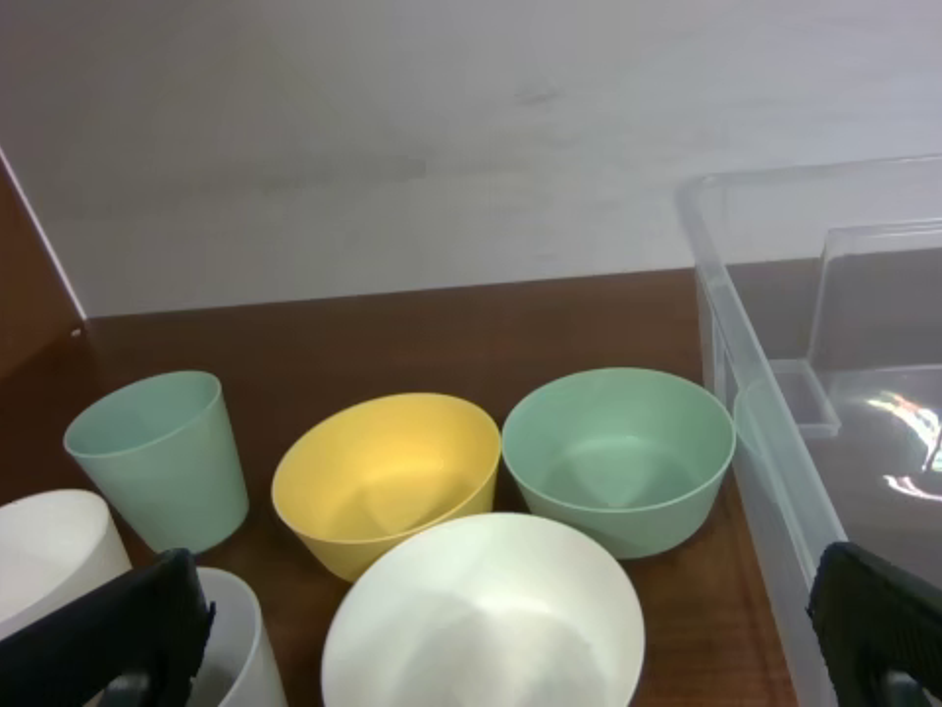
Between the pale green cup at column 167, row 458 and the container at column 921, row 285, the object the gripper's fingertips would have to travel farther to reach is the container.
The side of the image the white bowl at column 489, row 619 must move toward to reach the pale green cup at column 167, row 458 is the left.
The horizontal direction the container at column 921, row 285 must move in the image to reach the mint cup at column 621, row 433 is left.
